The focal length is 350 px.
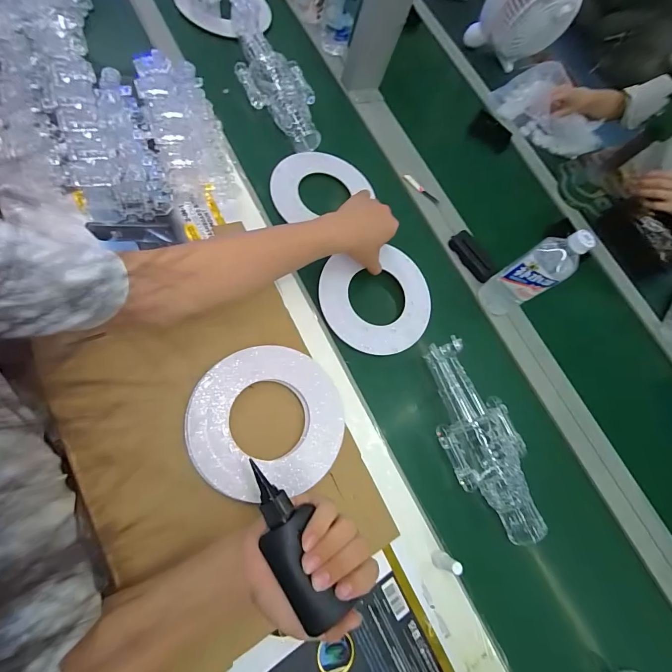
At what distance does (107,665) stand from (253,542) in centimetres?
16.5

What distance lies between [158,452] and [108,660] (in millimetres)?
200

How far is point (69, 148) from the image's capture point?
0.48 meters

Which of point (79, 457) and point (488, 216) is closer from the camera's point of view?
point (79, 457)

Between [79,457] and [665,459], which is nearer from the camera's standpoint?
[79,457]

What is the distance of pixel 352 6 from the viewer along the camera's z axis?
2.360 feet

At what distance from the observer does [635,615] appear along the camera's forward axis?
21.02 inches

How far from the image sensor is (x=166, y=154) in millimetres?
494

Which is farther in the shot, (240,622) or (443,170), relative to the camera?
(443,170)

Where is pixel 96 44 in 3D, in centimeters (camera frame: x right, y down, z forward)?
(-44.7, -54.5, 66.3)

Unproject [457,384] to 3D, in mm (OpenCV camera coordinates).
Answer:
(183, 73, 534)

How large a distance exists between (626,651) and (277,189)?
0.87 m

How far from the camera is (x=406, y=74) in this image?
0.98 meters

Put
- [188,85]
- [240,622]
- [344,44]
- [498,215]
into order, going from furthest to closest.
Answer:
[498,215] → [344,44] → [188,85] → [240,622]

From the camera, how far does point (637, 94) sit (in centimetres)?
94.1

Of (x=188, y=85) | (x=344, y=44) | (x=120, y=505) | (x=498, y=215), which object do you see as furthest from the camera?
(x=498, y=215)

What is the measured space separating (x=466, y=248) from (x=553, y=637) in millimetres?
630

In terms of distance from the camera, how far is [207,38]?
2.464 feet

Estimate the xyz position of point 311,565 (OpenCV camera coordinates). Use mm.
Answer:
(-20, 189, 291)

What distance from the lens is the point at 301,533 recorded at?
303 mm

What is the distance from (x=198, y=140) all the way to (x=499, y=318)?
1.895 ft

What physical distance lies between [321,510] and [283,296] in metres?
0.32

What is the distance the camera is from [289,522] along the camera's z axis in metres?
0.31
